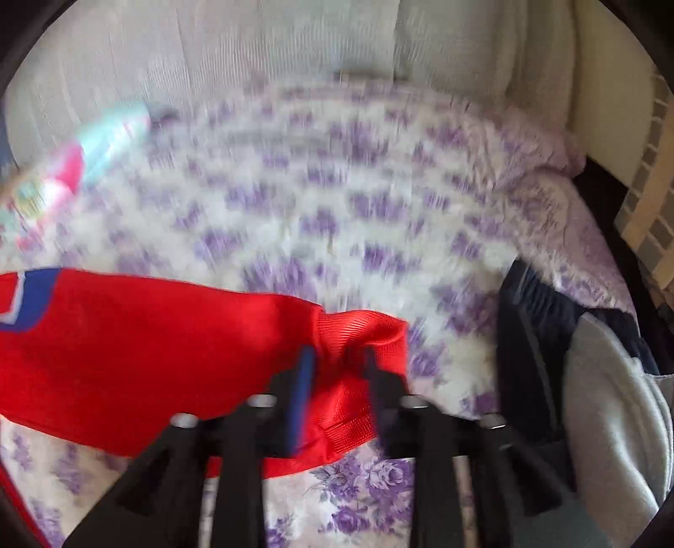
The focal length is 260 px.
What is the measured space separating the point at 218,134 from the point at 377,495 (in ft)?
1.741

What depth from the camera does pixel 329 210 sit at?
0.894 feet

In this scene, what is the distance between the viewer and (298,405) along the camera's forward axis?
2.97 inches

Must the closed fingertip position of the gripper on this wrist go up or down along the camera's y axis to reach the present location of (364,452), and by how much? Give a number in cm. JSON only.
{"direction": "down", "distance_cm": 5.6}

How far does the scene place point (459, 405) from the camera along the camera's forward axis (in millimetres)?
143

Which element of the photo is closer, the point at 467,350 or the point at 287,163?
the point at 467,350

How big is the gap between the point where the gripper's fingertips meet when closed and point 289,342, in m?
0.028

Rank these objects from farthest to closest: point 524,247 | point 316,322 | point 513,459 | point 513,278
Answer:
point 524,247, point 513,278, point 316,322, point 513,459

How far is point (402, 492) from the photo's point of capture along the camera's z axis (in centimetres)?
10.8

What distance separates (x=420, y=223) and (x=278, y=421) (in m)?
0.263

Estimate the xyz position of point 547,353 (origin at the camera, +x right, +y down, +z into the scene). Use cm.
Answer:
(15.9, 5.1, 14.6)

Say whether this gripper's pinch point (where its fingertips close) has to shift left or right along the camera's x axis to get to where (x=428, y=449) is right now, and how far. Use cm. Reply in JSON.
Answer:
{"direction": "right", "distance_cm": 2.2}

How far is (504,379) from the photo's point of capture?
0.496 ft

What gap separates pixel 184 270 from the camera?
0.657ft

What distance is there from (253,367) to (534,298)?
0.235m

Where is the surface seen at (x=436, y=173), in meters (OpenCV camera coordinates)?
(0.147, -0.172, 0.346)

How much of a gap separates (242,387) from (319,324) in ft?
0.170

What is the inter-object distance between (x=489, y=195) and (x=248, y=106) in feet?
1.464

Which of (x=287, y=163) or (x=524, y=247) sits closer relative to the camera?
(x=524, y=247)

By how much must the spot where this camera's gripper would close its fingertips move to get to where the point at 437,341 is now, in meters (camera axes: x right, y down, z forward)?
(0.070, 0.003, 0.047)

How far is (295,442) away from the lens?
66mm

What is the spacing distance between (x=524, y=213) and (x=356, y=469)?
437mm

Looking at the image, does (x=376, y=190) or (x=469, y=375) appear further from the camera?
(x=376, y=190)

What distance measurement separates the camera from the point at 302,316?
0.132 metres

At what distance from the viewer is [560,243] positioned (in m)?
0.304

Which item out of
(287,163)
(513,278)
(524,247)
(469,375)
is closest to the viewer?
(469,375)

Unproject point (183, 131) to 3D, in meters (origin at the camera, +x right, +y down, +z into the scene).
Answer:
(-0.328, -0.329, 0.403)
